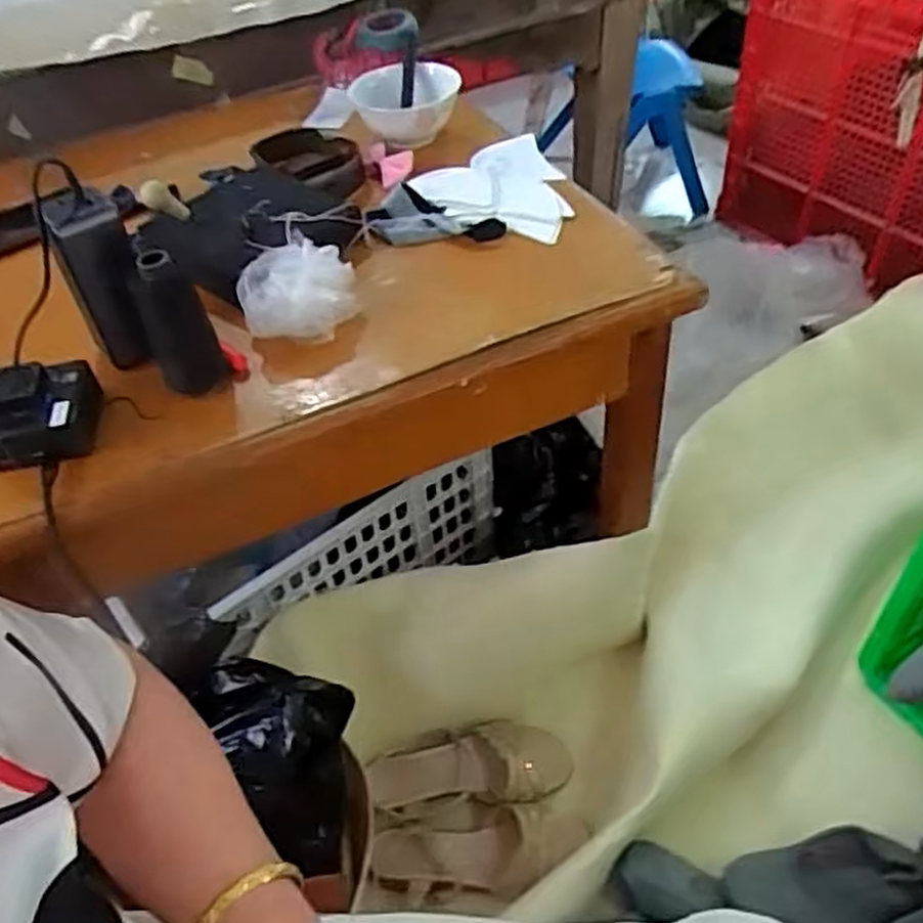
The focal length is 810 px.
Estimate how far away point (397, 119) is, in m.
0.87
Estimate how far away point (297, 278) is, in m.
0.64
